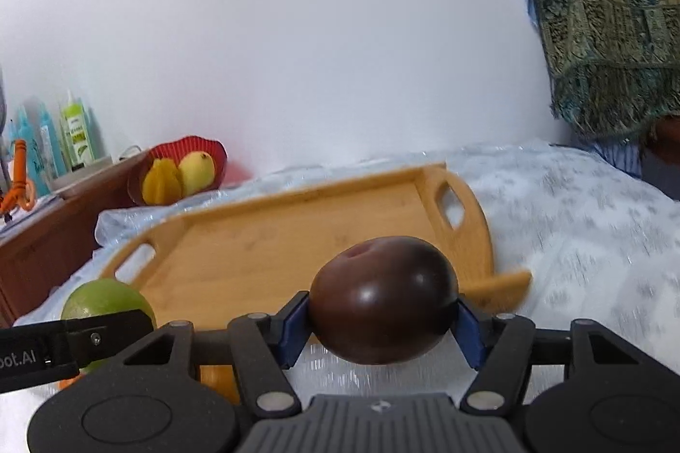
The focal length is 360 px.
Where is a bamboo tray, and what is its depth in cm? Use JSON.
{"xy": [221, 264], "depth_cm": 32.6}
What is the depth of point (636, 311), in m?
0.188
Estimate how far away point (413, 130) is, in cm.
75.5
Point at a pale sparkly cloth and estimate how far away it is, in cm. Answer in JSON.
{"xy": [613, 253], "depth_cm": 24.8}
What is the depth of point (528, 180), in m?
0.413
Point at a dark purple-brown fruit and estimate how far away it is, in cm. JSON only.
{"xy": [382, 301], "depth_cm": 11.0}
